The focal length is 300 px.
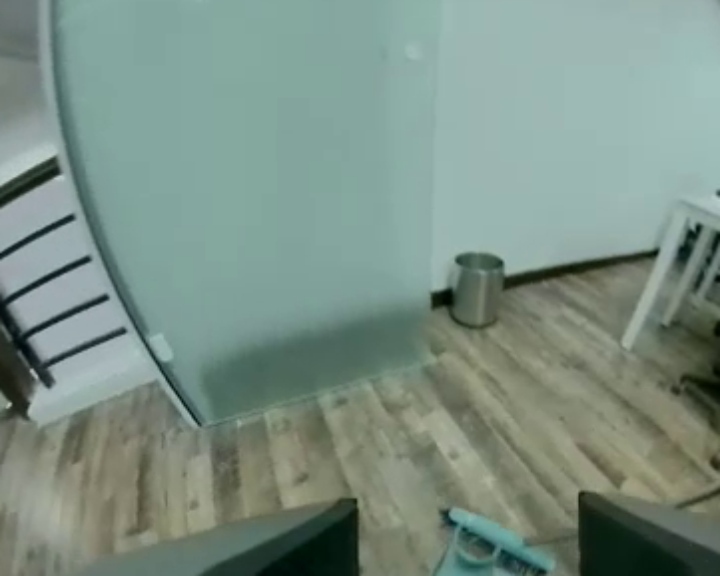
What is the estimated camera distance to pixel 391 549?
0.57m

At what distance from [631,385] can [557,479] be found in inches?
24.00

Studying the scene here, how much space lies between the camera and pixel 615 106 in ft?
3.97

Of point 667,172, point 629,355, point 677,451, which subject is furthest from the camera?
point 667,172

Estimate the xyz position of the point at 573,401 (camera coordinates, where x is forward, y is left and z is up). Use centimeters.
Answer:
(83.7, -75.3, -39.8)

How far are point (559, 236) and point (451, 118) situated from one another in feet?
3.17

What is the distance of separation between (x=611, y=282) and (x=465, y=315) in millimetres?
1272

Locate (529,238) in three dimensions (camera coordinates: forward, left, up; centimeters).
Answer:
(147.8, -89.5, 31.0)

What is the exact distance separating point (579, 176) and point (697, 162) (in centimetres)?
159.9

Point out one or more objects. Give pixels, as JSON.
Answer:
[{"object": "tall frosted glass partition", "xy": [250, 142]}]

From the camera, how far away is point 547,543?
1.531ft

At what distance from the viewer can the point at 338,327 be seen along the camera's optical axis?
0.99m

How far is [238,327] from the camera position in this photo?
920 millimetres

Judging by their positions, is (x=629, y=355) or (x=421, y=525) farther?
(x=629, y=355)

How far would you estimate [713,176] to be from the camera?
1.58 m

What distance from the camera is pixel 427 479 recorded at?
717 mm

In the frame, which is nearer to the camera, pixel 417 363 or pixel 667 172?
pixel 417 363

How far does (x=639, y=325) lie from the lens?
0.94m
